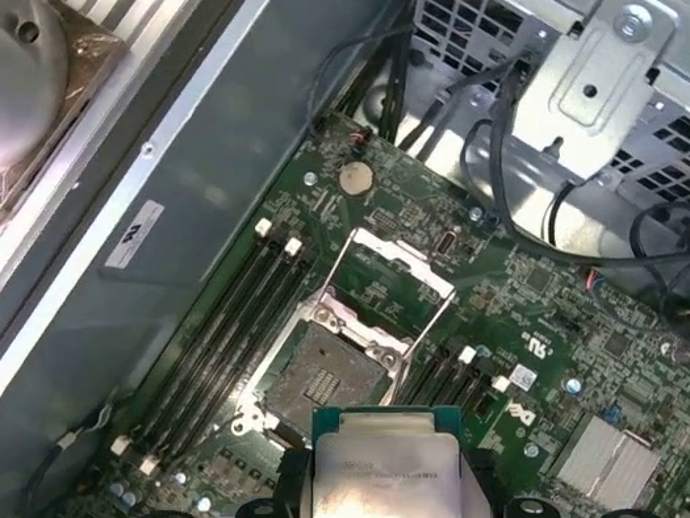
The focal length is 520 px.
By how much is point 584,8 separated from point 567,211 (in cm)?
12.4

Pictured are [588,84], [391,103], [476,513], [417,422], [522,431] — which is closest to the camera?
[476,513]

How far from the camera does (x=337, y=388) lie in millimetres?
299

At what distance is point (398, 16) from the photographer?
0.319 metres

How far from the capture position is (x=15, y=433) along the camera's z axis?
214 mm

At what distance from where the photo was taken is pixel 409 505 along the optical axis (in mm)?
151

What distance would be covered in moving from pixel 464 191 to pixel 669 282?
13.0 cm

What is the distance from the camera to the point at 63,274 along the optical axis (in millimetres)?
165

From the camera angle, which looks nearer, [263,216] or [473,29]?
[473,29]

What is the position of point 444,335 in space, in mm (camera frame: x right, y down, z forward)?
(58, 45, 302)

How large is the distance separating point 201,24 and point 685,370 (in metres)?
0.307

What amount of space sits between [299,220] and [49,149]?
17.7cm

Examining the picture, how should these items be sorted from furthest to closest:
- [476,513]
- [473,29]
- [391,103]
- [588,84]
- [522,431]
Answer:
[391,103], [522,431], [473,29], [588,84], [476,513]

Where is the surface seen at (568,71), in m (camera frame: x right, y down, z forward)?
(0.100, -0.084, 0.231)

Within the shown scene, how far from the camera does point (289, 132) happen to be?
0.295 meters

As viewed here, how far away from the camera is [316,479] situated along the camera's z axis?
0.154 metres

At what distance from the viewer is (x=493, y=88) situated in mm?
317

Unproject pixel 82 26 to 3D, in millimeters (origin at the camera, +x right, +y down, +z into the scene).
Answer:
(-172, -151, 344)

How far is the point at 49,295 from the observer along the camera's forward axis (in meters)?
0.164

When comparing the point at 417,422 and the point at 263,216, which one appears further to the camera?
the point at 263,216

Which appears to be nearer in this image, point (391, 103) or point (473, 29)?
point (473, 29)

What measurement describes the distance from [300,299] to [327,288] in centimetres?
1.7

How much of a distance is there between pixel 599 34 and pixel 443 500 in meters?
0.208
